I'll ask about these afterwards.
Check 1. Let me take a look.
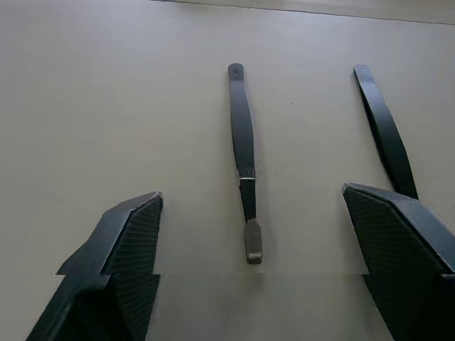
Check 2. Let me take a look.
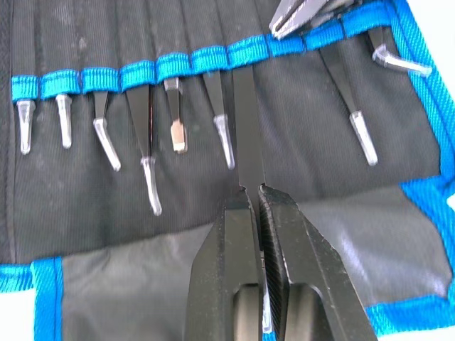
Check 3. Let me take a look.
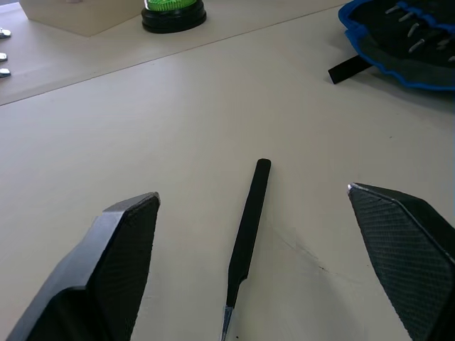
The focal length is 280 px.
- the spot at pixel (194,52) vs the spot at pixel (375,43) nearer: the spot at pixel (375,43)
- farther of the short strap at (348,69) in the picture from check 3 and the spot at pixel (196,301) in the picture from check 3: the short strap at (348,69) in the picture from check 3
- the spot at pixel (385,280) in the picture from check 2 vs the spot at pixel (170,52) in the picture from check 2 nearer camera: the spot at pixel (385,280) in the picture from check 2
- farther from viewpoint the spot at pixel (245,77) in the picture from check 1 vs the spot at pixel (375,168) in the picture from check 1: the spot at pixel (245,77) in the picture from check 1
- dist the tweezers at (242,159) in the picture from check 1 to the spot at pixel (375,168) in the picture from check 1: 0.058 m
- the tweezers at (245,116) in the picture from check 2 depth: 0.124 m
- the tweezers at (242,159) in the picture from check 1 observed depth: 0.112 m
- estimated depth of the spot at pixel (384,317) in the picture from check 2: 0.105 m
